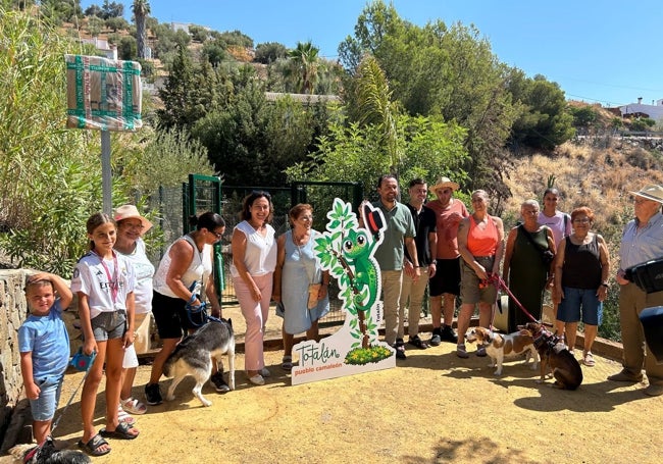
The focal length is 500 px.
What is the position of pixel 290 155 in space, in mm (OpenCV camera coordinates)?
(-1795, -3324, 21625)

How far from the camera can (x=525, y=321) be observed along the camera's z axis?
5672 millimetres

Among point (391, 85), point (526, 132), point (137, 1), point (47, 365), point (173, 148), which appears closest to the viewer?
point (47, 365)

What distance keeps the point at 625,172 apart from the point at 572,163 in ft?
11.8

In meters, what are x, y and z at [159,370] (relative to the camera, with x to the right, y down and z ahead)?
(-1.48, 1.19, 4.27)

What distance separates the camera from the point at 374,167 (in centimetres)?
1173

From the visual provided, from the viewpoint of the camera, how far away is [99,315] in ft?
11.0

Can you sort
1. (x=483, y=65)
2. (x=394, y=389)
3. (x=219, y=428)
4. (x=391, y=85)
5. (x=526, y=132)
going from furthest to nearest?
1. (x=526, y=132)
2. (x=483, y=65)
3. (x=391, y=85)
4. (x=394, y=389)
5. (x=219, y=428)

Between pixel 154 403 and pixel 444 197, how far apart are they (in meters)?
3.75

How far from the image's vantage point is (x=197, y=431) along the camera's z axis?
383 centimetres

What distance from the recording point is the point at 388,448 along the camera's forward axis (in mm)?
3684

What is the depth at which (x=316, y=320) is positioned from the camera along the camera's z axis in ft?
16.8

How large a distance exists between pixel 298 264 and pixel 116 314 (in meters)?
1.83

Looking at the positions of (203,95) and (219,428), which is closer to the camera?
(219,428)

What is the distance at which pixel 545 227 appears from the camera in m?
5.49

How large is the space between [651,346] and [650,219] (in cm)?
278

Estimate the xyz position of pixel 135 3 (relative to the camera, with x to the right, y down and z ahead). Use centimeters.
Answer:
(-2668, -3104, 6762)

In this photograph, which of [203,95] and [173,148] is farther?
[203,95]

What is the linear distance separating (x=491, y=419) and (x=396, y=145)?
245 inches

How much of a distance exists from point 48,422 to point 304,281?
7.89ft

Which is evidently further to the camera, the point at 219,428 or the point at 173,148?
the point at 173,148

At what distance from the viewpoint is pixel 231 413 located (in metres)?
4.16

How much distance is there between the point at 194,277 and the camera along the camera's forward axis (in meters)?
4.13
